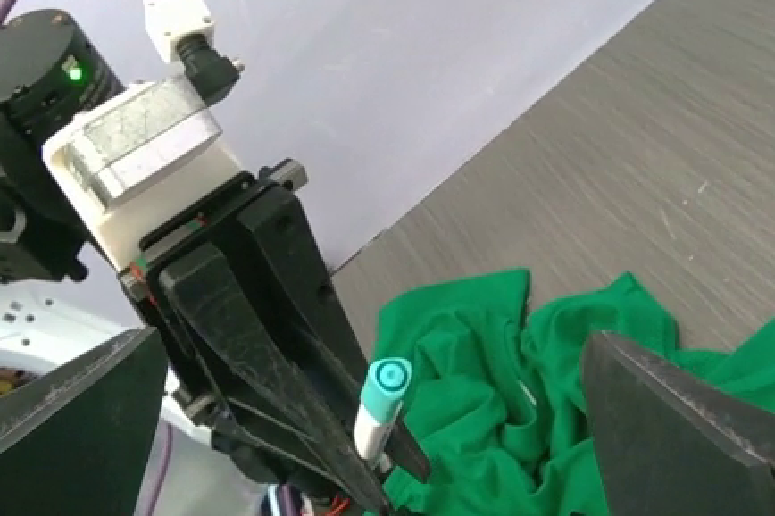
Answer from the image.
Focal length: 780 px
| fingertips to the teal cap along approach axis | 3.2 cm |
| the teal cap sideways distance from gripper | 0.5 cm right |
